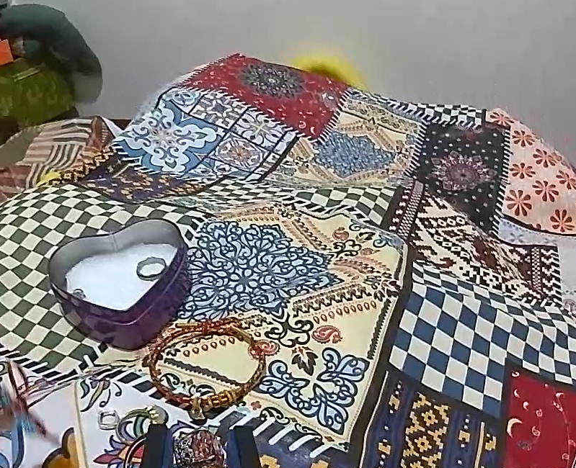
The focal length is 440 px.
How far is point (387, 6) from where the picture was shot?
1.237 meters

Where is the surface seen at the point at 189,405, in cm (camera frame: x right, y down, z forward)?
(-4.7, 8.3, 20.2)

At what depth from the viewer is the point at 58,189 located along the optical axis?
403 mm

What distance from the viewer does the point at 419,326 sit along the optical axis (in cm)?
27.5

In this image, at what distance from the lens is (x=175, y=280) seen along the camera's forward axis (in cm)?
28.6

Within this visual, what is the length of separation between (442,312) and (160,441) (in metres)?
0.232

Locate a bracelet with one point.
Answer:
(205,368)

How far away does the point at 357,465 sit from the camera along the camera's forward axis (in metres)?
0.183

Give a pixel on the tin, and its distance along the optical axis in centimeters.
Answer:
[127,287], 28.2 centimeters

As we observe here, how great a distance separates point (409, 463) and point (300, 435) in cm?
6.4

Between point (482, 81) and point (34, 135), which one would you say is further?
point (482, 81)

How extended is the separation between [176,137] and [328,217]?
0.290 metres

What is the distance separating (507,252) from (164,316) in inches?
17.27

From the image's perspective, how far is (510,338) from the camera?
288 millimetres

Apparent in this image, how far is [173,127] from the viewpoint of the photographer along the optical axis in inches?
23.60

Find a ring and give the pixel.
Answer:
(200,451)

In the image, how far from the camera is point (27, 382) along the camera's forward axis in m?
0.229

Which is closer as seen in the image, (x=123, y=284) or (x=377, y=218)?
(x=123, y=284)

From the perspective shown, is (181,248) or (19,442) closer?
(19,442)

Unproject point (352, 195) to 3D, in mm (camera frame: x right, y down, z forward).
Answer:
(63, -39, 432)
